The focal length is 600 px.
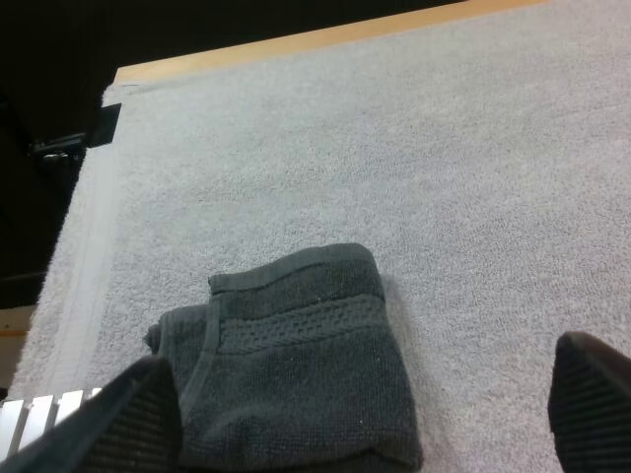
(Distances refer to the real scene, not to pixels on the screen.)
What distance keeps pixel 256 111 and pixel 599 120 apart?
0.225 meters

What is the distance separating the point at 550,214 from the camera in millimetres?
331

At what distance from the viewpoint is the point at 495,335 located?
0.971 ft

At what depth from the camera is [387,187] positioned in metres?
0.368

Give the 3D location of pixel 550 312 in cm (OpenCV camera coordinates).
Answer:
(11.0, 3.3, 29.9)

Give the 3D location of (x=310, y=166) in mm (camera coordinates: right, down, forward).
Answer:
(-12, -53, 390)

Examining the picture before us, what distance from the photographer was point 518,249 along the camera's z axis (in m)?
0.323

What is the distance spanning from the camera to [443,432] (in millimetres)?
280

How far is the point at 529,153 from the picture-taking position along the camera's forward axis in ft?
1.177

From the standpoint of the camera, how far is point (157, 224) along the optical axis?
1.252 ft

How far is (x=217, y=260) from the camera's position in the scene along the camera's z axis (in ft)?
1.200

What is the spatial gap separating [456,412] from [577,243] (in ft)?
0.364

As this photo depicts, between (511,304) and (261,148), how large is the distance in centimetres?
19.7

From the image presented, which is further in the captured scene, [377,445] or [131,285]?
[131,285]

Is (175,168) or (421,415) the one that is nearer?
(421,415)

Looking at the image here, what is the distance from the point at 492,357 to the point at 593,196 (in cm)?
11.4

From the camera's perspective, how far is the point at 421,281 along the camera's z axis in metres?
0.332

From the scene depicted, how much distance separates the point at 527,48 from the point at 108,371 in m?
0.339

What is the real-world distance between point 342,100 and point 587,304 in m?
0.215

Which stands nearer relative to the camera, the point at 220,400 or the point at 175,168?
the point at 220,400

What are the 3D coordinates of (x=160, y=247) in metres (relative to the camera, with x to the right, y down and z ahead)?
(-0.103, 0.000, 0.371)
